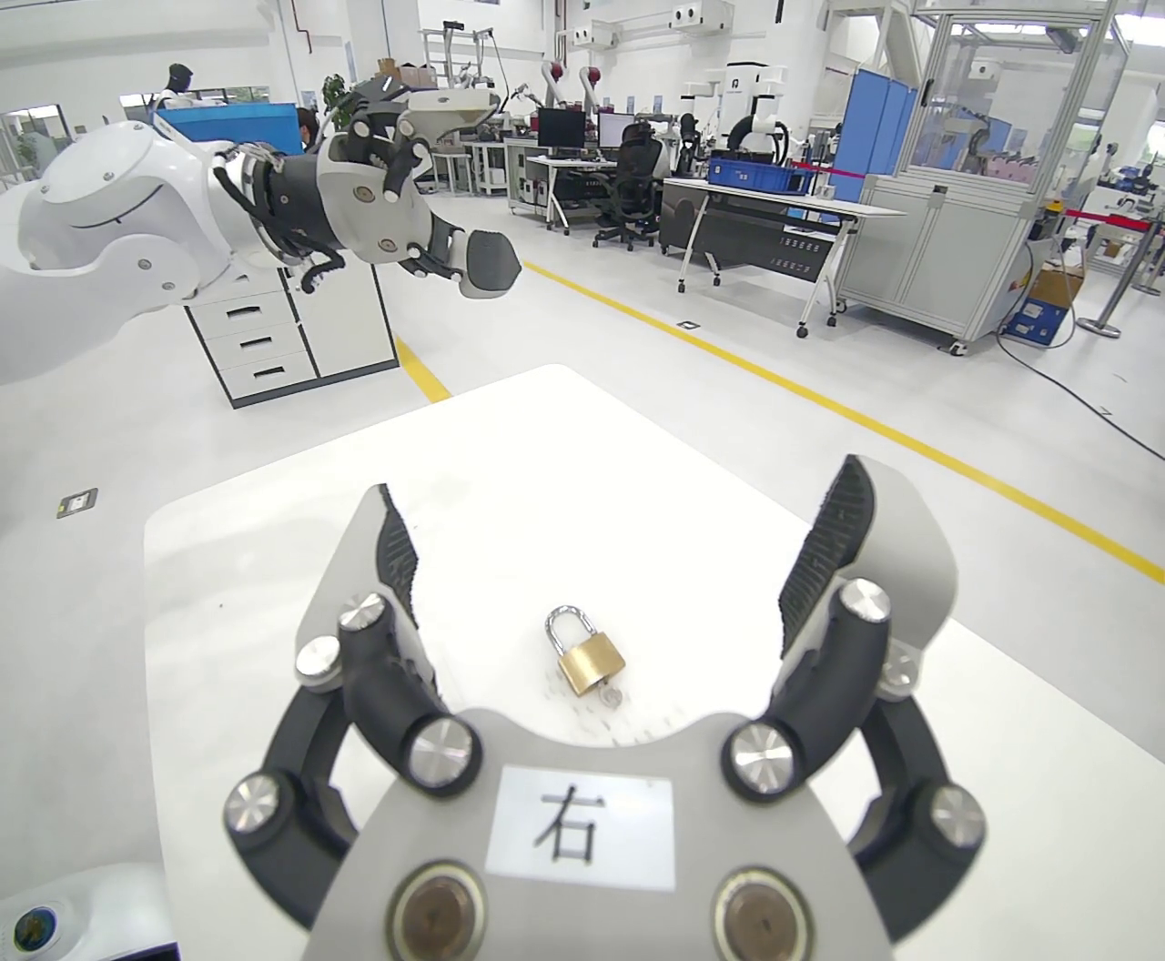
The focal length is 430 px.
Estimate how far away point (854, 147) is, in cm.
533.5
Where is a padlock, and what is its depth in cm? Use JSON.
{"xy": [592, 662], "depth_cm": 33.8}
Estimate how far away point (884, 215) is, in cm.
241.4
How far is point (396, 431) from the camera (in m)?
0.609
